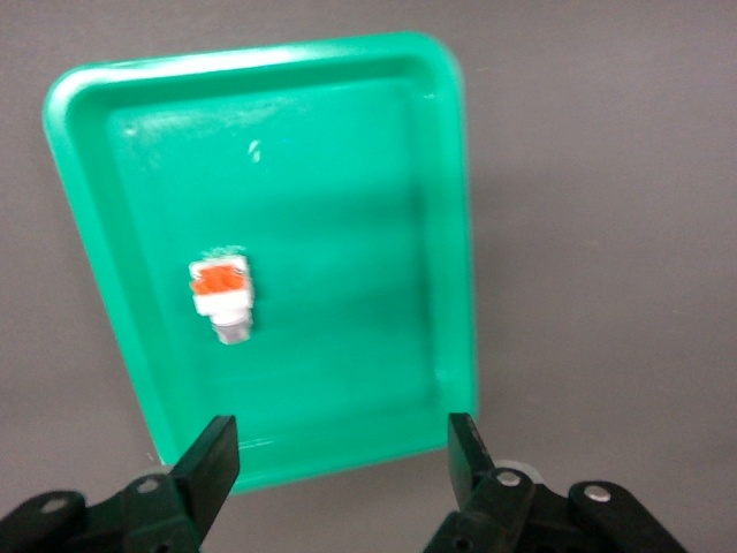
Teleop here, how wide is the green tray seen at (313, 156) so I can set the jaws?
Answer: 0.261 m
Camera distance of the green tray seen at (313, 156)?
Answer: 0.323 m
